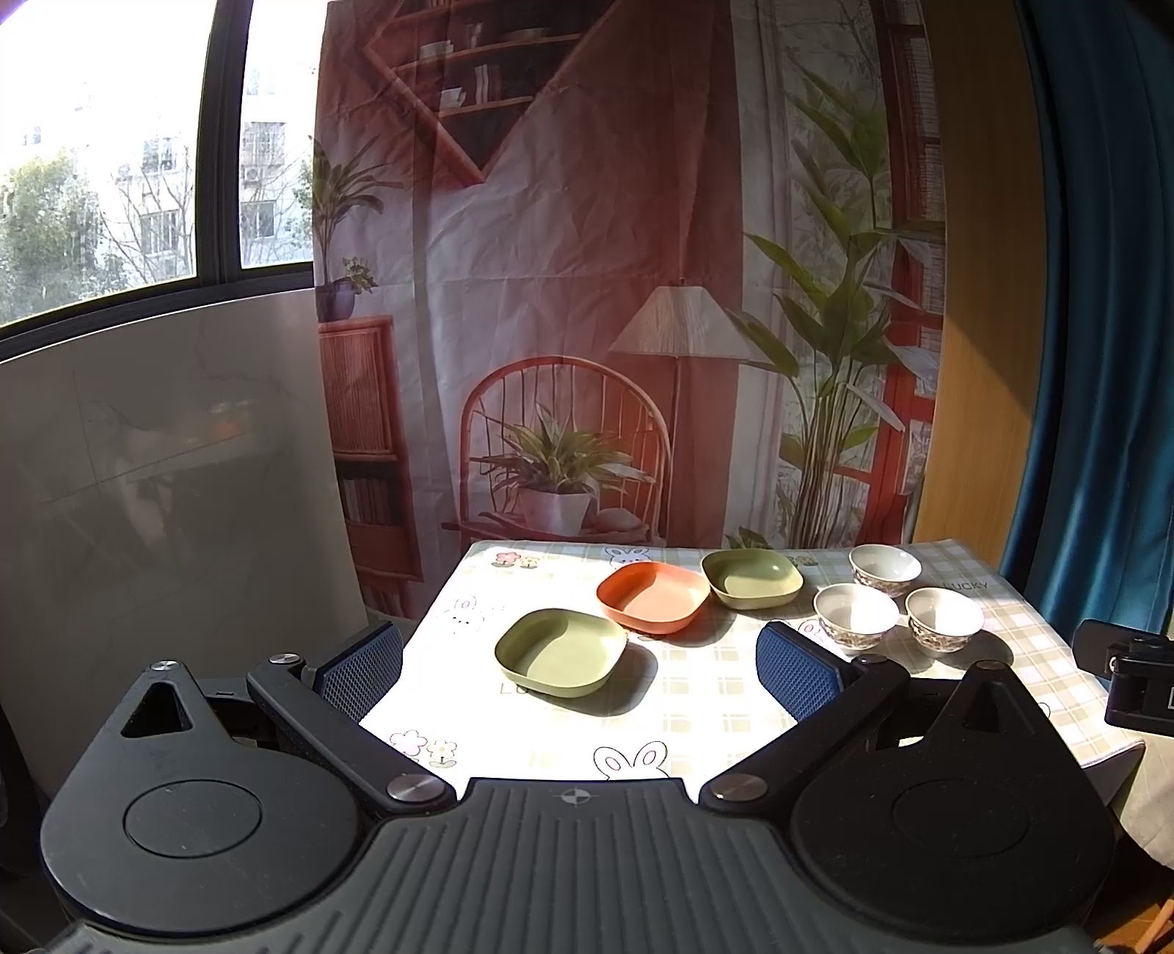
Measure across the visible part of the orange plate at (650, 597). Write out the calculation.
True span ≈ 13.6 cm
Opposite edges: (601, 582), (698, 609)
Span in pixels = √((698 − 601)² + (609 − 582)²) = 101 px
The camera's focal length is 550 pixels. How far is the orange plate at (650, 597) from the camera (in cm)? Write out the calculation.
Distance = focal length × true span / span in pixels = 550 × 13.6 / 101 = 74.1 cm
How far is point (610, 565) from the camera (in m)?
0.835
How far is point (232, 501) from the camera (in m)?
1.032
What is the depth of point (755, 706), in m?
0.530
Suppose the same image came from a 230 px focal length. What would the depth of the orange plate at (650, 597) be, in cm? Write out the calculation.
Distance = focal length × true span / span in pixels = 230 × 13.6 / 101 = 31.0 cm
